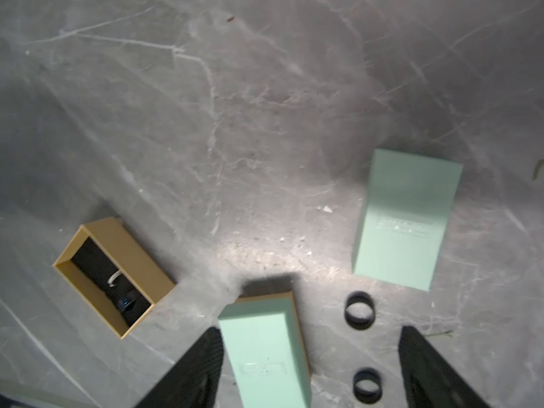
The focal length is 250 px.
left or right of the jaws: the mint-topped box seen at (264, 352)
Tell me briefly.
Easy: left.
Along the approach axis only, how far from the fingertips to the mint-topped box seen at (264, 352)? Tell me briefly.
5.0 centimetres or so.
